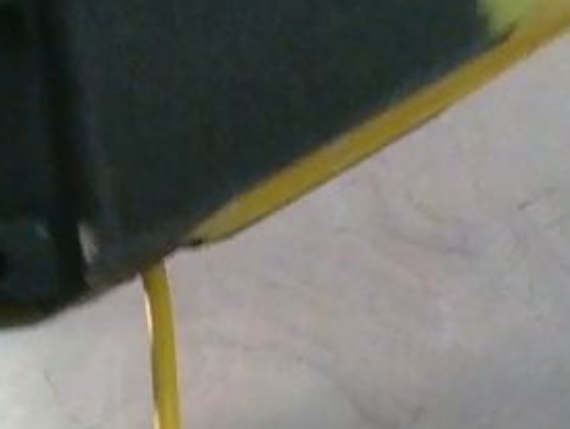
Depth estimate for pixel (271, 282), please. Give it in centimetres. About 50.6 centimetres.
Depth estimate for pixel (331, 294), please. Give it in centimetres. About 49.0 centimetres.
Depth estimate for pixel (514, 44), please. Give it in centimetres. About 6.3 centimetres.
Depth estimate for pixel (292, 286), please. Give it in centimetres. About 50.1 centimetres.
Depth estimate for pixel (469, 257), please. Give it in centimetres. About 49.0 centimetres.
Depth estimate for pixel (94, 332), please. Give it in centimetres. About 50.6 centimetres.
